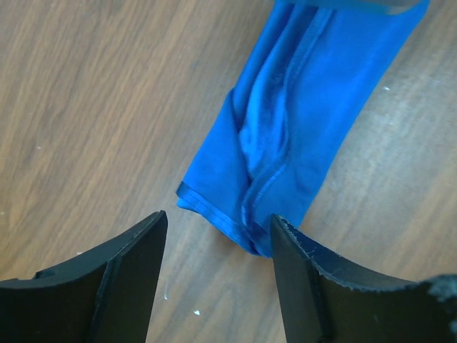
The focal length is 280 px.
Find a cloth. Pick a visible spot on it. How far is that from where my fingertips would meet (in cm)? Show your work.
Where the fingertips would meet: pixel (217, 219), depth ≈ 14.8 cm
Cloth: pixel (318, 62), depth ≈ 17.7 cm
Forward = object depth - fingertip depth = 17.7 - 14.8 = 2.9 cm
Right of the fingertips ≈ 6.2 cm
Down from the fingertips ≈ -9.5 cm
Distance = √(forward² + right² + down²) = √(2.9² + 6.2² + (-9.5)²) = 11.7 cm
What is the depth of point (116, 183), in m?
0.21
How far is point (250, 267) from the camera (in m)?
0.20
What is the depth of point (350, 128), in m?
0.18
